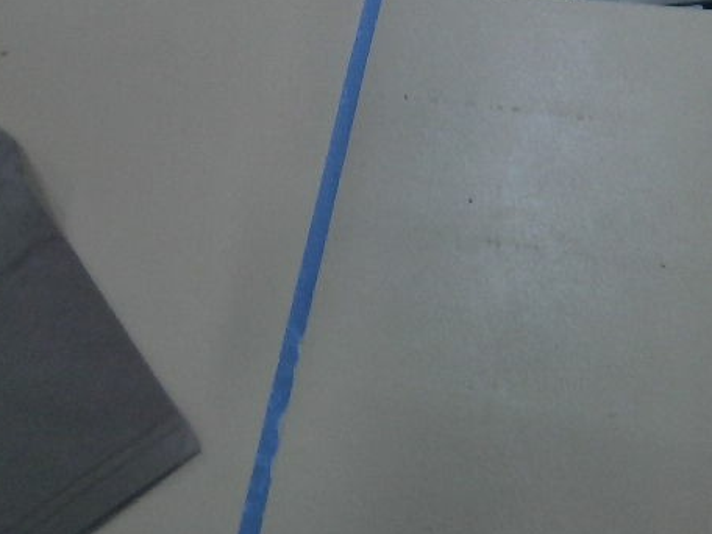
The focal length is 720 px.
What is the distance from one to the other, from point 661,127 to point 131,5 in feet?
1.04

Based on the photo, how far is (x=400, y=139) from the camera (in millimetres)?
397

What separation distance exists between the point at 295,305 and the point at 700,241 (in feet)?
0.68

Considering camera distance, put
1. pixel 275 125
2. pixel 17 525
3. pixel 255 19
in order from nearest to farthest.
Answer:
pixel 17 525, pixel 275 125, pixel 255 19

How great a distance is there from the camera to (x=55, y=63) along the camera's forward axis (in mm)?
436

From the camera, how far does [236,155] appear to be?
1.319 feet

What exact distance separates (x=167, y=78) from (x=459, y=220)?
191mm

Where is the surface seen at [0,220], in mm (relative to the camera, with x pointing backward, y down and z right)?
(-399, -25, -196)

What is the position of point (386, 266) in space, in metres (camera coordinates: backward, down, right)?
(-0.371, 0.000, 0.016)

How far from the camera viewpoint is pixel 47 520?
33.7 cm

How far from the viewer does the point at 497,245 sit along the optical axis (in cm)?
37.0

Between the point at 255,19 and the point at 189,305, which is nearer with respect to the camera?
the point at 189,305

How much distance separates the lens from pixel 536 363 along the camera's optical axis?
34.7 cm

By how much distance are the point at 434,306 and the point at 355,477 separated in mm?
92

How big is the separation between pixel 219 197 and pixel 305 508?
170mm

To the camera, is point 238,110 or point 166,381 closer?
point 166,381

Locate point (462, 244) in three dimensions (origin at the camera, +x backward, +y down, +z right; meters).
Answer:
(-0.372, -0.012, 0.055)

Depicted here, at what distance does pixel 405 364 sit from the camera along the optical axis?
13.83 inches

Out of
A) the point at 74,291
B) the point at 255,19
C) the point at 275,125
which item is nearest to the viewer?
the point at 74,291

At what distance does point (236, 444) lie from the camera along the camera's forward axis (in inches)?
13.53

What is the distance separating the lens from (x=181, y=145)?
0.41 metres

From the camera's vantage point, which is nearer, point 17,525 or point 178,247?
point 17,525

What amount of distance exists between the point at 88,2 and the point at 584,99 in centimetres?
30.4
